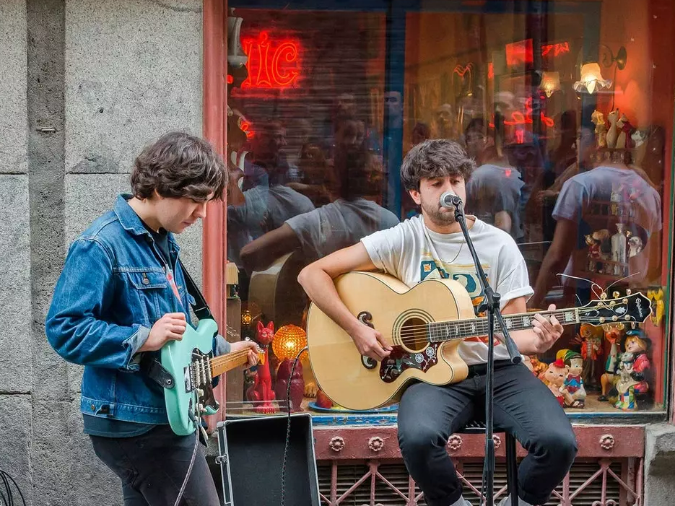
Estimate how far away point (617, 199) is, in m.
5.062
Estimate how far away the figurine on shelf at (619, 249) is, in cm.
505.1
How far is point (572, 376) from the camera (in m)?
5.020
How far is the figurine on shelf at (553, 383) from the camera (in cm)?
502.0
